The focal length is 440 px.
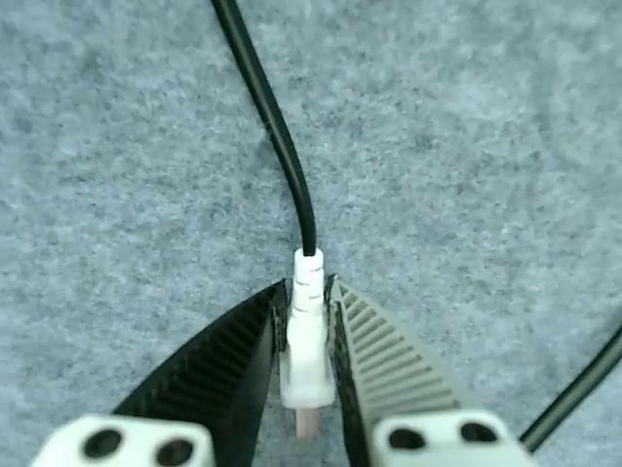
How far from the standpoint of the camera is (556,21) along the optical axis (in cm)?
9.3

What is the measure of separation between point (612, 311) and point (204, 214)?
0.384 ft

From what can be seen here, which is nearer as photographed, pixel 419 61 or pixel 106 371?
pixel 419 61

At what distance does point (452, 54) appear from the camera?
9.6cm

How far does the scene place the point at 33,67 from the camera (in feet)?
0.322

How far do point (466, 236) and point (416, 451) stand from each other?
60mm

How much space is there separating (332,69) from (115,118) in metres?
0.052

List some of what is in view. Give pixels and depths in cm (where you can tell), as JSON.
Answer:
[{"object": "white moulded two-prong plug", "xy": [309, 350], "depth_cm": 11.8}, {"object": "smooth round black cable", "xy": [282, 145]}]

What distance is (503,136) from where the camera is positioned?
0.339ft

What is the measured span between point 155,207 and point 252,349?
44 millimetres

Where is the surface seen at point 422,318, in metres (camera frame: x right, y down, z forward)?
(0.032, 0.025, 0.127)

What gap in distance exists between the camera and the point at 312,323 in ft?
0.385

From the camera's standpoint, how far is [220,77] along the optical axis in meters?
0.099

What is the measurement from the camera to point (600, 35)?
9.4cm

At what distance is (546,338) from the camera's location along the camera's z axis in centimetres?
13.0

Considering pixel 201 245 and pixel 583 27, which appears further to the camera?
pixel 201 245

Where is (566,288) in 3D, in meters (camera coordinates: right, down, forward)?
(0.070, 0.015, 0.122)

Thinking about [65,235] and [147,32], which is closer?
[147,32]
